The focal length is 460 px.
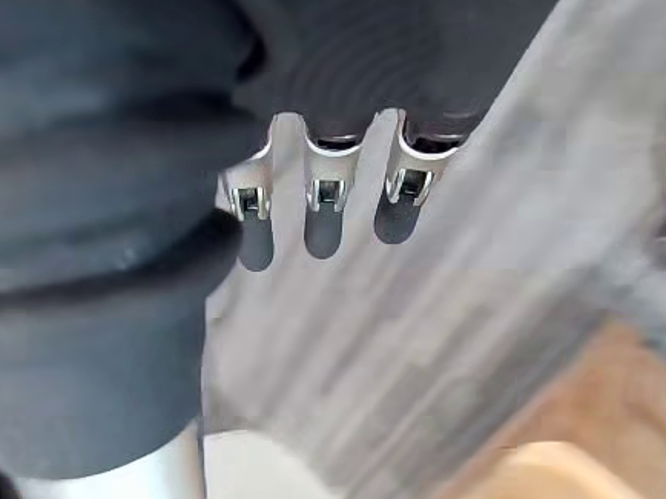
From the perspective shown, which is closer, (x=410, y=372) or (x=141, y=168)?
(x=141, y=168)

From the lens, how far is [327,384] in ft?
2.868

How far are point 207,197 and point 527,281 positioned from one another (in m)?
0.635

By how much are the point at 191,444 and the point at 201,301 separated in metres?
0.030

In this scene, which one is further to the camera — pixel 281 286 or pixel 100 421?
pixel 281 286

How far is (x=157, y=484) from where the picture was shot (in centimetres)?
7.5

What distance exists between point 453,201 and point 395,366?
28.7cm

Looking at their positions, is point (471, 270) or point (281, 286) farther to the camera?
point (281, 286)

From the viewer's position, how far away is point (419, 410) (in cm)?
76.2

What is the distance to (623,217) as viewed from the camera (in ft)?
1.858

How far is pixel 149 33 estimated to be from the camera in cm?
4.6

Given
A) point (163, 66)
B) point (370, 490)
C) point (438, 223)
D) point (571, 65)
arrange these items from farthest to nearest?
point (370, 490) → point (438, 223) → point (571, 65) → point (163, 66)

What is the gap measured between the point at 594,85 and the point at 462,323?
0.332 metres

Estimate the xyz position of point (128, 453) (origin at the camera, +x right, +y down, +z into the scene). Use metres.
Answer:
(-0.033, 0.032, 0.069)

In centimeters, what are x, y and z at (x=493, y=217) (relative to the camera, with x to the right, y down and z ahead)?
(21.4, -4.1, 65.4)

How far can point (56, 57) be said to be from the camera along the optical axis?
42mm

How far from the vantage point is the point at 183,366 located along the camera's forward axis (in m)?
0.072

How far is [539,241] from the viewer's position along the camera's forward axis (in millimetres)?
621

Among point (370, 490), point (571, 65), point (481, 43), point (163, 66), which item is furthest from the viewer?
point (370, 490)

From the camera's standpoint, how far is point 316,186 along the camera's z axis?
0.551 feet

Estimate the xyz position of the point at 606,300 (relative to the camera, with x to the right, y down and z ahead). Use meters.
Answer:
(0.329, 0.063, 0.582)

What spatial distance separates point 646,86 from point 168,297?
631 mm

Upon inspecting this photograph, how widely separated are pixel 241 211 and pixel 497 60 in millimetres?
92
